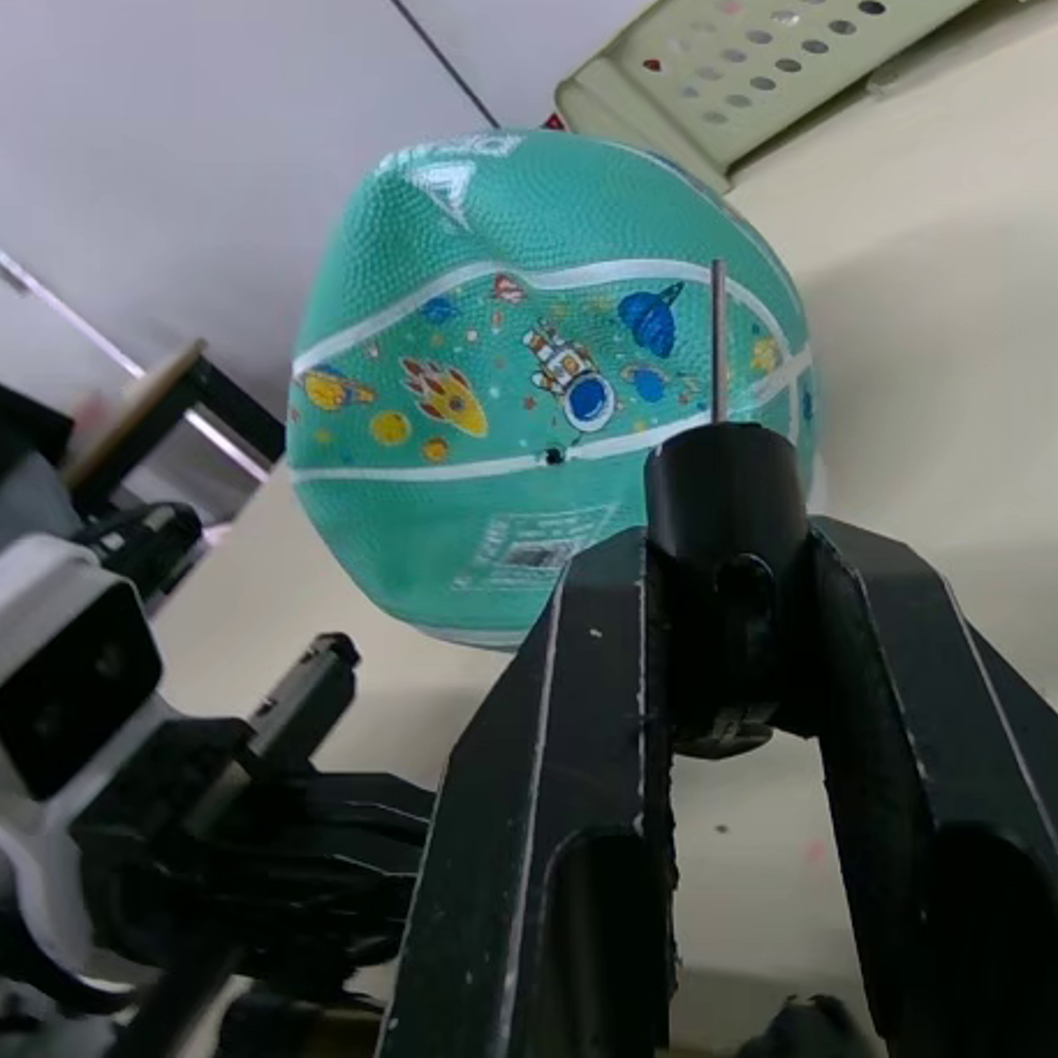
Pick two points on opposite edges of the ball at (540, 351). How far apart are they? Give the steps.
Real span ≈ 17.2 cm
Edge pixels: (294, 485), (756, 234)
Apparent span = √((756 − 294)² + (485 − 234)²) = 526 px
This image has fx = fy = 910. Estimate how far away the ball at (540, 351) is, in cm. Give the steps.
Distance = focal length × real span / apparent span = 910 × 17.2 / 526 = 29.8 cm
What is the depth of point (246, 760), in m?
0.219
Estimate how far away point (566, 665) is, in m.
0.072
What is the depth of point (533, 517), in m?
0.279
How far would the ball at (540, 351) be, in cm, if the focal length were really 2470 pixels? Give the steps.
Distance = focal length × real span / apparent span = 2470 × 17.2 / 526 = 80.8 cm
